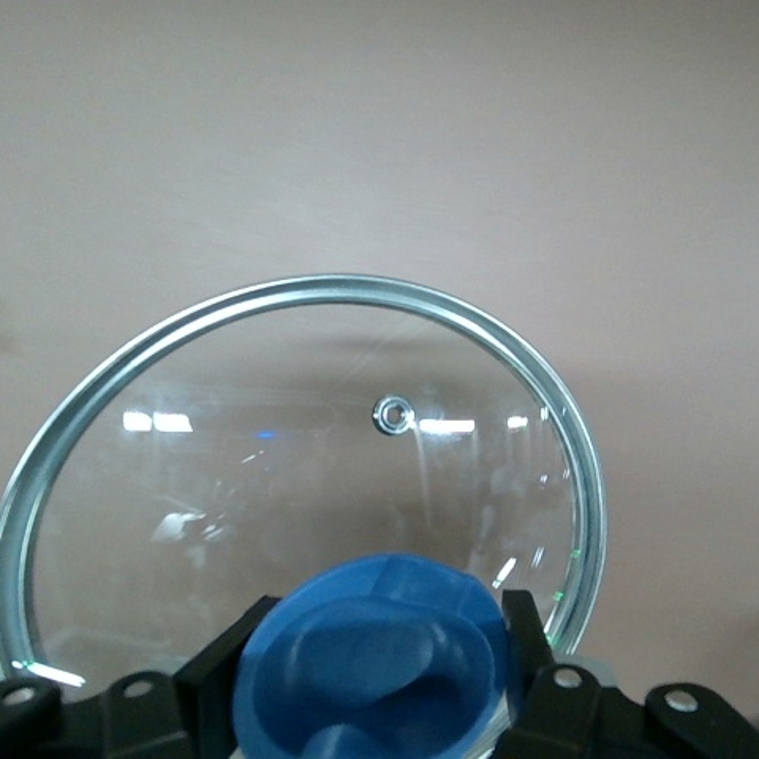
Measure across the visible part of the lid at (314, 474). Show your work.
Physical size ~ 16.5 cm
Endpoints: (2, 504), (593, 449)
Apparent size = sqrt((593 - 2)**2 + (504 - 449)**2) = 594 px
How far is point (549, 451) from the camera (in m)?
0.297
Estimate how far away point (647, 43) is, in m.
0.322
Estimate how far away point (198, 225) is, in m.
0.315
